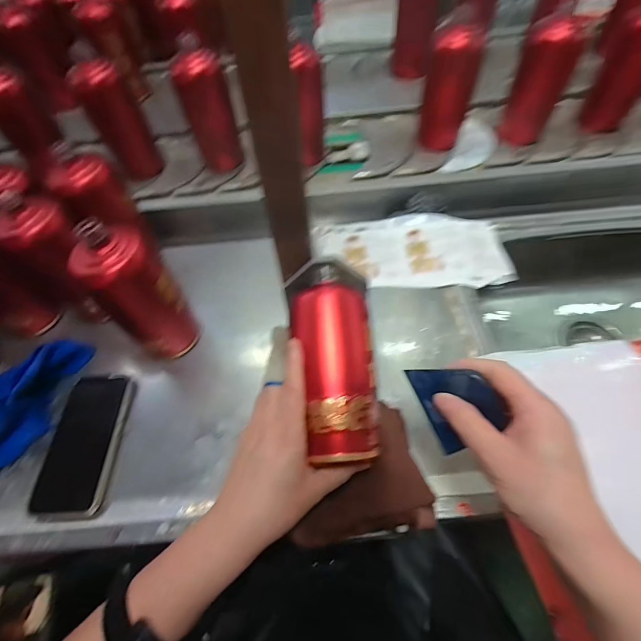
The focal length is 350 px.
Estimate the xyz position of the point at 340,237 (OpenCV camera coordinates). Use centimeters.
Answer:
(3.2, -13.3, 56.7)

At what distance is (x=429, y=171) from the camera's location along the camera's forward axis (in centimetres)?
60.4

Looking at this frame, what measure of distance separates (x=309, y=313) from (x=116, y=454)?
27.5cm

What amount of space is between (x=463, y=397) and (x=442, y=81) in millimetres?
523

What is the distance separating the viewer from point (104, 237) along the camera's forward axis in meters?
0.337

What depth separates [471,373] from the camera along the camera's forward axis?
27.3 centimetres

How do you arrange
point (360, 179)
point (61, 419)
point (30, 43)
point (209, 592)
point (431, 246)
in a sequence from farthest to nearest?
point (30, 43)
point (360, 179)
point (431, 246)
point (61, 419)
point (209, 592)

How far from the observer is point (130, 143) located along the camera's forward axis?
22.95 inches

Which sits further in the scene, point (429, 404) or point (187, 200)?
point (187, 200)

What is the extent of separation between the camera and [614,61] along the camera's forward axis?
565 mm

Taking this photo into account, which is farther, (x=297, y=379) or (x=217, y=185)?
(x=217, y=185)

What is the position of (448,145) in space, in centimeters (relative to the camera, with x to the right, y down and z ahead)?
(22.8, -31.3, 63.0)

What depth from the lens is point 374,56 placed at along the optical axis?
805mm

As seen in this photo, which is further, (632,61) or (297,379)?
(632,61)

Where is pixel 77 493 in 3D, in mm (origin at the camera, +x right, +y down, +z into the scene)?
(-281, 200, 407)

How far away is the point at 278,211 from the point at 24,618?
591 mm

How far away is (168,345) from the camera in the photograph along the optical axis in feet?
1.413

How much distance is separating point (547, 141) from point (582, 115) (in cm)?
9.3

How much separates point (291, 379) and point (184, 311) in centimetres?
19.1

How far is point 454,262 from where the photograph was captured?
516 millimetres

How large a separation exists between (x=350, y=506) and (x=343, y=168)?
0.543 meters

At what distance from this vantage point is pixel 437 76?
550 mm

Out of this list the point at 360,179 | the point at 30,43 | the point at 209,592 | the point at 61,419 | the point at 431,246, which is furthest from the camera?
the point at 30,43
